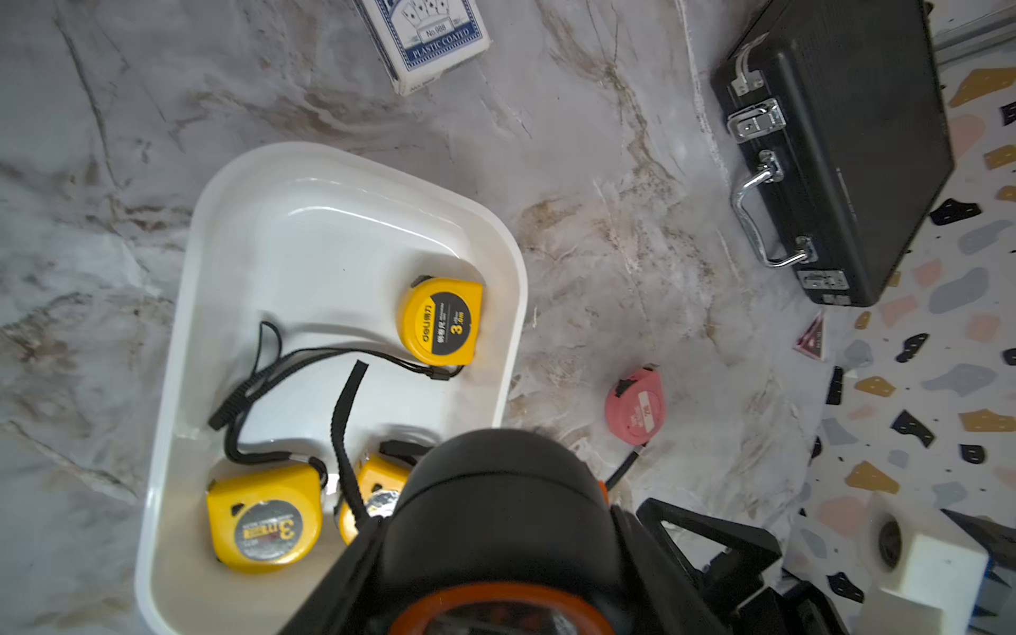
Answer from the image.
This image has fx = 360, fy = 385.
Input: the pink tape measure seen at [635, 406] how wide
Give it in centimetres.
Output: 5.9
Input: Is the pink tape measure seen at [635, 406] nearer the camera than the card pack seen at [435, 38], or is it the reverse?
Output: card pack
